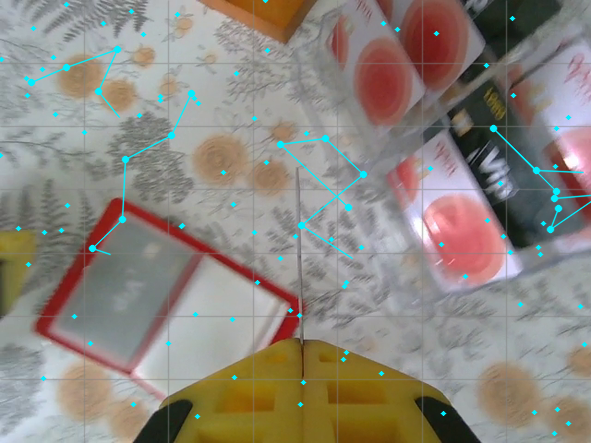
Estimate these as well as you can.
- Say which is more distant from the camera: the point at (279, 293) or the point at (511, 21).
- the point at (279, 293)
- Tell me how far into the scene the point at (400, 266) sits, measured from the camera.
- 256 millimeters
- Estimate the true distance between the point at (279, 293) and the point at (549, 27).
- 214 millimeters
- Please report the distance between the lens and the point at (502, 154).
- 185 millimeters
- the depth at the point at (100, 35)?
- 310 millimeters
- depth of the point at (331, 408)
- 61 millimeters
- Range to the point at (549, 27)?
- 168 millimeters
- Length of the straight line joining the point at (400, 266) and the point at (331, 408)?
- 205 millimeters
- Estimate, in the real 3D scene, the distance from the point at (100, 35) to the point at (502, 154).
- 330 millimeters
